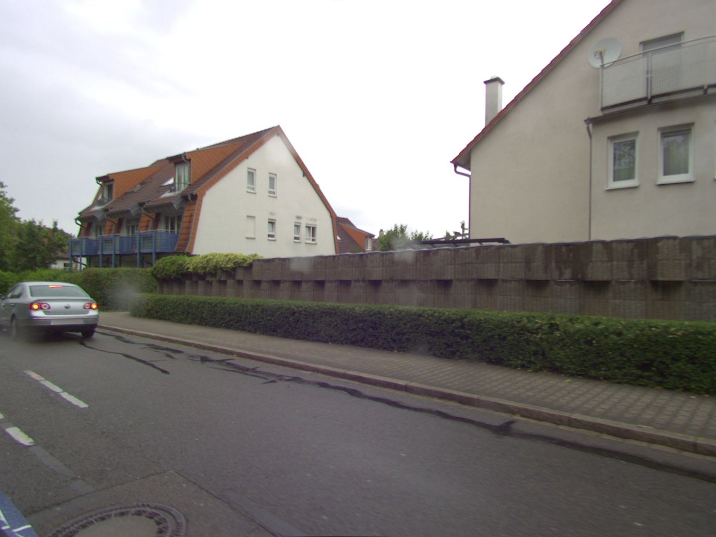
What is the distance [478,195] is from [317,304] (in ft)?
24.9

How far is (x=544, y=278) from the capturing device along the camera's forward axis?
8004 mm

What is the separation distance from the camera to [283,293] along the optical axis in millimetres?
12705

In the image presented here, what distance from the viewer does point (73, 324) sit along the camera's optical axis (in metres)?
9.60

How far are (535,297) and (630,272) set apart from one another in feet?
5.00

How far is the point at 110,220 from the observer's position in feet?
99.1

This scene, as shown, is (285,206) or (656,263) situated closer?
(656,263)

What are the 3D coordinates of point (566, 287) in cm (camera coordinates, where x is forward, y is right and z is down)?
(769, 351, 31)

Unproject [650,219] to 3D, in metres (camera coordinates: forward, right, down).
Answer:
(11.34, 7.21, -1.19)

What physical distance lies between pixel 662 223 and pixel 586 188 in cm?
255

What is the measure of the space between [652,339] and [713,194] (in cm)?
669

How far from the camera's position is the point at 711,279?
21.2 ft

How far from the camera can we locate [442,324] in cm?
823

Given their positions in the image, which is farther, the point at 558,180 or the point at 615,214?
the point at 558,180

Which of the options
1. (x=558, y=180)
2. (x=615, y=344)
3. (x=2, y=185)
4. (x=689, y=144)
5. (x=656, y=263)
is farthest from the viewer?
(x=2, y=185)

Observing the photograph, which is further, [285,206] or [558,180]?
[285,206]

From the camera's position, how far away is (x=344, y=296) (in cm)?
1130

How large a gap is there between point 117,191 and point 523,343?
3245 cm

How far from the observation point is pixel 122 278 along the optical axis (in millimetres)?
20514

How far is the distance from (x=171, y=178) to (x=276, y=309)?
2283cm

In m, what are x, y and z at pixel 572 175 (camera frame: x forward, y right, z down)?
(13.48, 6.33, -2.67)

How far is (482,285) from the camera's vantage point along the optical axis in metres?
8.85

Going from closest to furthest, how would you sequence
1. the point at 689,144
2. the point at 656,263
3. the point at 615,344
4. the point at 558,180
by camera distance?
the point at 615,344
the point at 656,263
the point at 689,144
the point at 558,180
